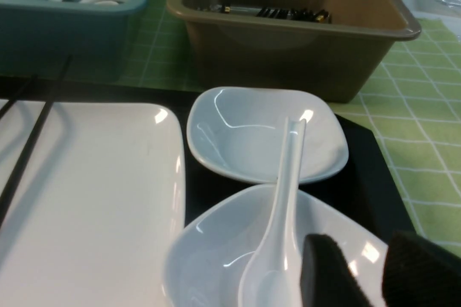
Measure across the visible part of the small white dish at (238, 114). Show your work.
Actual size ~ 12.2 cm
Edges: (187, 132), (346, 140)
Apparent size = sqrt((346 - 187)**2 + (140 - 132)**2) = 159 px
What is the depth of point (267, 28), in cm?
30.6
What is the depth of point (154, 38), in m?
0.46
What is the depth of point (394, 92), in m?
0.41
